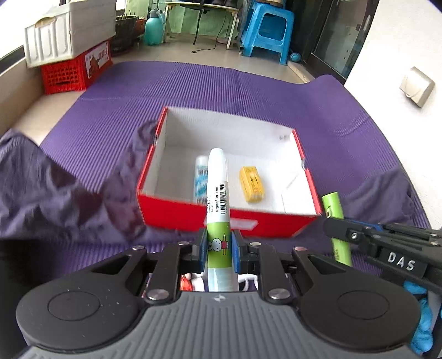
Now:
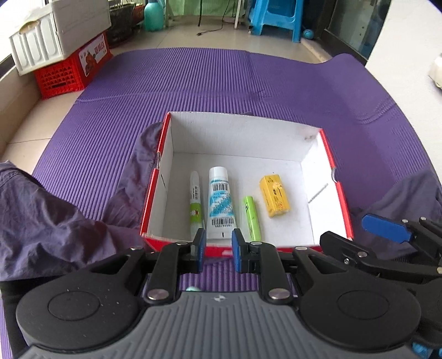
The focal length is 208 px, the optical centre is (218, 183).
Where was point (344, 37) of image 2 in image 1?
[329, 61]
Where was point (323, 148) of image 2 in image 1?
[295, 144]
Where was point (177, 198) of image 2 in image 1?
[166, 181]
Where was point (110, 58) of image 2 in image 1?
[110, 65]
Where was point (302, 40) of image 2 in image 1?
[289, 63]
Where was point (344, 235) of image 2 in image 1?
[314, 211]
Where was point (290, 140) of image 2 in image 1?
[267, 139]
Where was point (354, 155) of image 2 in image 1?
[329, 160]
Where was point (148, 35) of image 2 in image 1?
[146, 49]
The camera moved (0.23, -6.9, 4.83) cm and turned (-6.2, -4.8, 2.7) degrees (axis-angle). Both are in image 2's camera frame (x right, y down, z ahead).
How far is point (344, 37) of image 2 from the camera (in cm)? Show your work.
Same point in image 1: (329, 61)
Lens distortion: too large to triangulate
Depth by eye: about 96.9 cm
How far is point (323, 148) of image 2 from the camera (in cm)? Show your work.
Same point in image 1: (295, 144)
Lens distortion: too large to triangulate
Depth by eye: about 32.7 cm
